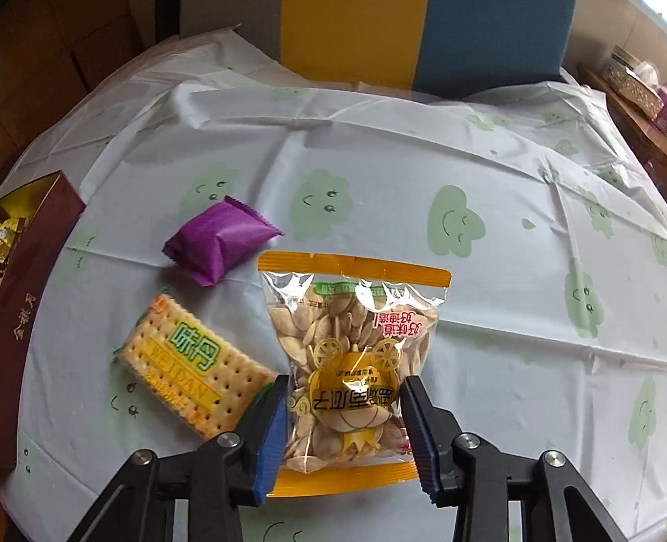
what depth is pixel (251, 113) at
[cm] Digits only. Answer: 26.7
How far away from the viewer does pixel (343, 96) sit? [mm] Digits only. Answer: 286
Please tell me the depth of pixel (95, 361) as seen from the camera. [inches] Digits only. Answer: 5.9
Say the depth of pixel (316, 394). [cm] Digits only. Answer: 10.2
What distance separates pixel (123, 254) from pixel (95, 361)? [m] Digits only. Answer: 0.084
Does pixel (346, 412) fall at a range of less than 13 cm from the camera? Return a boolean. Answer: true
